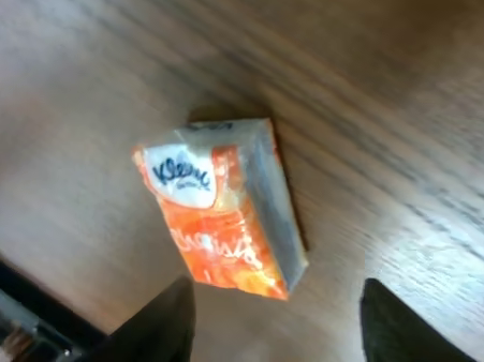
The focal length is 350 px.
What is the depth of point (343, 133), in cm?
12.7
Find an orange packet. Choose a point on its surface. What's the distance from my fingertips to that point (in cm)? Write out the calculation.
Where the fingertips would meet: at (275, 295), depth: about 9.5 cm
Orange packet: at (210, 170), depth: about 11.2 cm
Ahead = object depth - fingertip depth = 11.2 - 9.5 = 1.7 cm
Right of the fingertips: about -2.1 cm
Down from the fingertips: about -3.4 cm
Distance = sqrt(ahead^2 + right^2 + down^2) = sqrt(1.7^2 + (-2.1)^2 + (-3.4)^2) = 4.3 cm
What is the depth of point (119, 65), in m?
0.153
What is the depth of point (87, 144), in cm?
19.1
